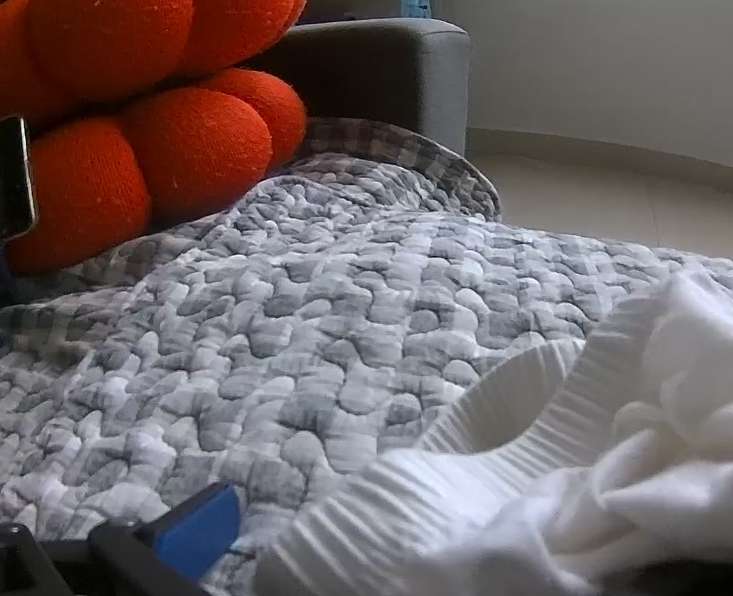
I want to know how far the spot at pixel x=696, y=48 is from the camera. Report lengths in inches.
58.8 inches

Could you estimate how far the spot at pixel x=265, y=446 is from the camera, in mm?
153 millimetres

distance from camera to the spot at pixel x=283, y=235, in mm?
260 millimetres

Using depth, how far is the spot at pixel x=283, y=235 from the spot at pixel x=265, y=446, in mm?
130 millimetres

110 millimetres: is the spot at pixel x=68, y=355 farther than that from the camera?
yes

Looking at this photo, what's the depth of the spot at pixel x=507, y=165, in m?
1.554 metres

